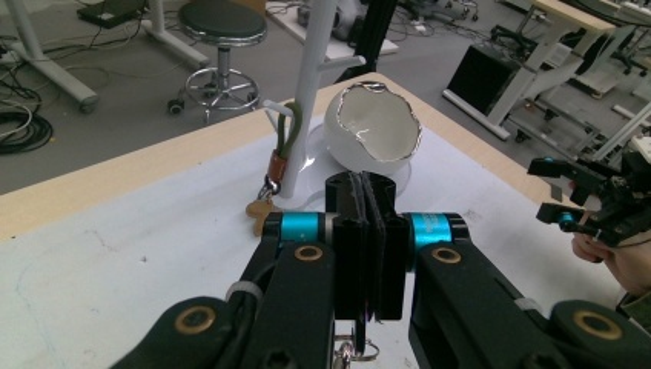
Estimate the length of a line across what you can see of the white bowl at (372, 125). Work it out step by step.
Real span ≈ 13.1 cm
Edges: (345, 167), (396, 93)
Span in the image = √((396 - 345)² + (167 - 93)²) = 90 px
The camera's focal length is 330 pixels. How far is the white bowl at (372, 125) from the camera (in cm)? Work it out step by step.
Distance from the camera = focal length · real span / span in the image = 330 · 13.1 / 90 = 48.0 cm
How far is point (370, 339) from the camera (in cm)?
33.2
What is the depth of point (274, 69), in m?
1.906
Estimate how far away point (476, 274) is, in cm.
6.5
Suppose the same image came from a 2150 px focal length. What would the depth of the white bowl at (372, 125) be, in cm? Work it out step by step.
Distance from the camera = focal length · real span / span in the image = 2150 · 13.1 / 90 = 312.9 cm
